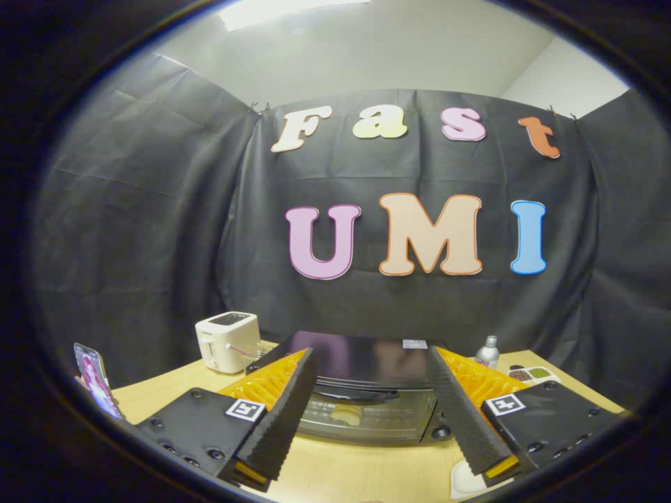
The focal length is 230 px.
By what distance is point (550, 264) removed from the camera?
0.557m

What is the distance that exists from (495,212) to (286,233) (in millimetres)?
799

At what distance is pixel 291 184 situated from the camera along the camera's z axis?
92.4 cm

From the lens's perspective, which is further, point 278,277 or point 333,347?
point 278,277

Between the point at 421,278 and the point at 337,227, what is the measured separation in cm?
35.8

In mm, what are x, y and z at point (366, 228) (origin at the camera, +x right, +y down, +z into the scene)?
(106, -91, 785)

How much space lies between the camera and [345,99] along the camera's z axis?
0.906 metres

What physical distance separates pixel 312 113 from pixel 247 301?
107.4cm

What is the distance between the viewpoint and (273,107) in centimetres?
106.1

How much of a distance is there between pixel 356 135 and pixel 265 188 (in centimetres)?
47.5

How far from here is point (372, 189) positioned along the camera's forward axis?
0.792m

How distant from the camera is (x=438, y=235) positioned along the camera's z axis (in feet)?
2.298

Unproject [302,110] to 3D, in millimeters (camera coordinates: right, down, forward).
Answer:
(-216, -858, 986)

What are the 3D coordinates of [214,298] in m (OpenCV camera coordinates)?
(-0.583, 0.242, 0.953)

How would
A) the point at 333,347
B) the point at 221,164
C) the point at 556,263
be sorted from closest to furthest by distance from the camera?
the point at 333,347, the point at 556,263, the point at 221,164

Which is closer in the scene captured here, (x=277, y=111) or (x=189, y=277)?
(x=189, y=277)

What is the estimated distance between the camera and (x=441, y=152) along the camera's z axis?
2.365ft

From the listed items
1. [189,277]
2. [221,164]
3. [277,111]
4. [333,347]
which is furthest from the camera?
[277,111]

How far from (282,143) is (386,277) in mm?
863

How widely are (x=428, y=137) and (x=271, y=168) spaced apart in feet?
2.285

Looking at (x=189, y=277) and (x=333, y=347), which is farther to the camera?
(x=189, y=277)

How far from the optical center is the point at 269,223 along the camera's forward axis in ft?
3.089

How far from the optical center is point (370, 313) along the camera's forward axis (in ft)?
2.528
